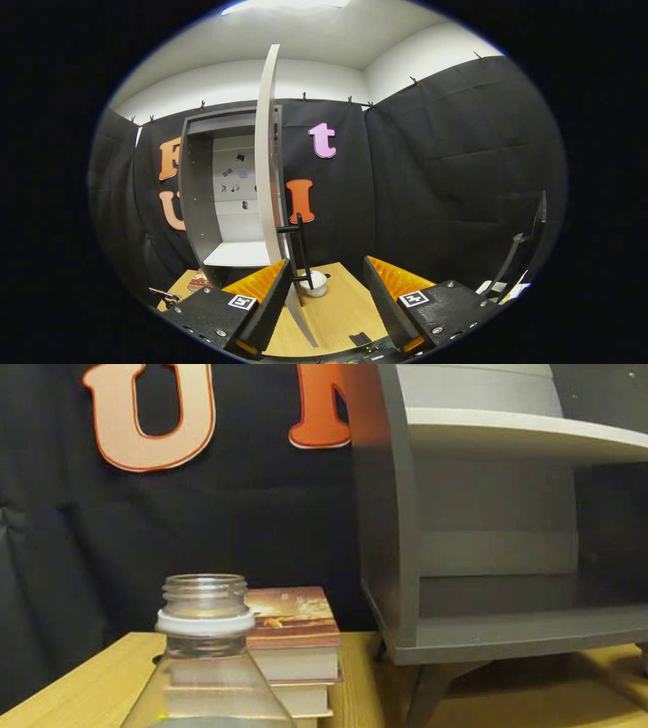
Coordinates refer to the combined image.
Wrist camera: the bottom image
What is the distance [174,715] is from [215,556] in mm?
699

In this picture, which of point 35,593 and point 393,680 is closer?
point 393,680

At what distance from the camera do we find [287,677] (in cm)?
37.4

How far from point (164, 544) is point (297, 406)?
0.42m

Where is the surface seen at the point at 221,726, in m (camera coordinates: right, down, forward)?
(-0.027, 0.059, 0.102)

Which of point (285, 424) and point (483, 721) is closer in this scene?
point (483, 721)

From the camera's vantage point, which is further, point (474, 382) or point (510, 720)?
point (474, 382)

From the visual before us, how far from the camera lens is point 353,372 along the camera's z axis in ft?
1.48

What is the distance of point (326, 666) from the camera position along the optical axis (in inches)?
14.65

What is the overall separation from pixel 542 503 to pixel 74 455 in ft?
3.00

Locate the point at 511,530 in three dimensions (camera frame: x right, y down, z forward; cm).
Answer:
(28.1, -3.1, 55.3)

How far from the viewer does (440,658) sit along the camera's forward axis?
305mm

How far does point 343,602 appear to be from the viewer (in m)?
0.77

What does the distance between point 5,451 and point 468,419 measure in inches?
35.74

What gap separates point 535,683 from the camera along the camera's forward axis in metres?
0.47

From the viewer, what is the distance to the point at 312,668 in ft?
1.22

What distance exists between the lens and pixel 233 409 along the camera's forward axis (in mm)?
724
